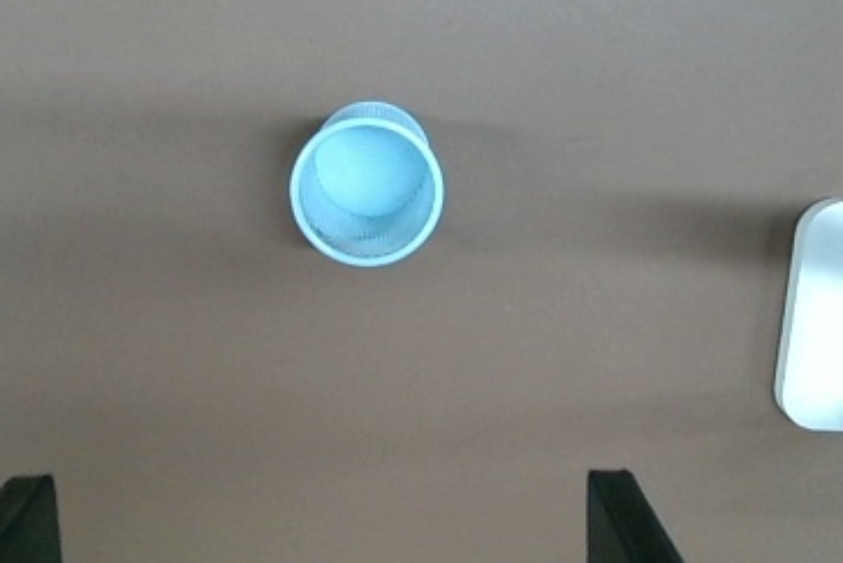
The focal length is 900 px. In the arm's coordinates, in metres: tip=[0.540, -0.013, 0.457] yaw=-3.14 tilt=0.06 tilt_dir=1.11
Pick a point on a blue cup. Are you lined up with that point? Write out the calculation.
Blue cup: pixel (364, 179)
Spot straight below the gripper: (377, 140)
Offset right in the image ≈ -0.008 m
Offset up in the image ≈ -0.027 m
Image right, in the arm's axes = (cos(yaw), sin(yaw)) = (cos(-3.14), sin(-3.14)) = (-1.000, -0.002)
Image up, in the arm's axes = (-sin(yaw), cos(yaw)) = (0.002, -1.000)
Move = offset right · image right + offset up · image up = -0.008 · (-1.000, -0.002) + (-0.027) · (0.002, -1.000) = (0.008, 0.027) m
Target = tip + move = (0.540, -0.013) + (0.008, 0.027) = (0.548, 0.014) m
Length of the move = √(0.008² + 0.027²) = 0.028 m
Lined up (within 0.02 m)? 0.028 ≥ 0.02, so no
